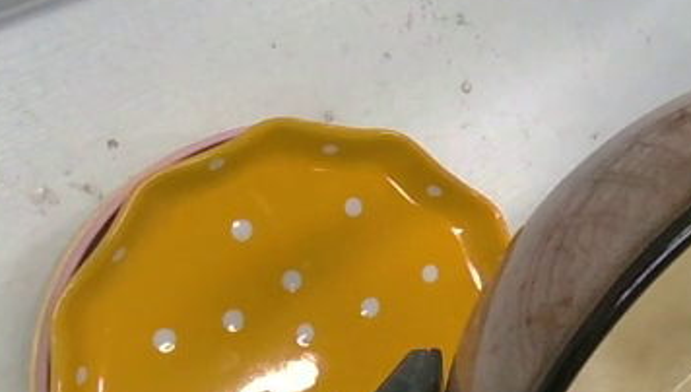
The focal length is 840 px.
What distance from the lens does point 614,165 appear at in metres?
0.103

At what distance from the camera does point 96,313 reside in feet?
1.014

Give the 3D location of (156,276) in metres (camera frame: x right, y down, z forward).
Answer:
(-0.066, 0.030, 0.320)

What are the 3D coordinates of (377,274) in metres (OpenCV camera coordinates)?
(0.014, 0.033, 0.350)

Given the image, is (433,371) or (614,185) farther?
(433,371)

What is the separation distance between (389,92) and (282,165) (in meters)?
0.100

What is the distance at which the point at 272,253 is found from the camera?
33.5cm

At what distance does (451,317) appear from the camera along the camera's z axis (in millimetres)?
360

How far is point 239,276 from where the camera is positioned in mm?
331

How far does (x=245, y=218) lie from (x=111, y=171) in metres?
0.065

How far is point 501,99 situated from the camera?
17.45 inches

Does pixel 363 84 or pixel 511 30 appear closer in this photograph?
pixel 363 84

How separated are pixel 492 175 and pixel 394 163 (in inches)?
4.30

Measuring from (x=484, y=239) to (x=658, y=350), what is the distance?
0.201 meters

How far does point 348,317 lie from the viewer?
34.5 centimetres

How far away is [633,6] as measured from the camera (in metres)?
0.485

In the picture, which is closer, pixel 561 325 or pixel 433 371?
pixel 561 325

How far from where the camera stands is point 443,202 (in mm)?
354

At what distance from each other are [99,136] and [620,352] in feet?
0.852

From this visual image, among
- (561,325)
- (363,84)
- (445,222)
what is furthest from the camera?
(363,84)

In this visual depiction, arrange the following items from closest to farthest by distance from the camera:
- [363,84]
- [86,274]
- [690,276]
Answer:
[690,276]
[86,274]
[363,84]

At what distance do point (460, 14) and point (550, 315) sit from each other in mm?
361

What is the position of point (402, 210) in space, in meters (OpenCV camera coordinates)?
(0.025, 0.006, 0.353)
